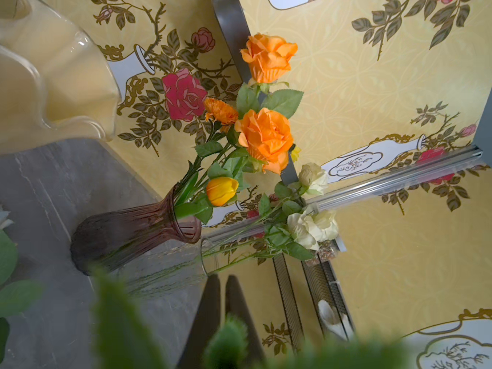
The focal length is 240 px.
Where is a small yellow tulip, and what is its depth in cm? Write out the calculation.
Position in the image: (222, 187)
Edges: (209, 199), (232, 178)
Apparent size = √((232 − 209)² + (199 − 178)²) = 31 px
Real size ≈ 4.1 cm
Depth = focal length × real size ÷ apparent size = 240 × 4.1 ÷ 31 = 31.7 cm
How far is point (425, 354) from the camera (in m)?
0.546
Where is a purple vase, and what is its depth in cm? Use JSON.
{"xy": [113, 236], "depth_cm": 42.0}
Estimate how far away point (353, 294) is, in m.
0.670
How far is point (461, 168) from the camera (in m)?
0.745
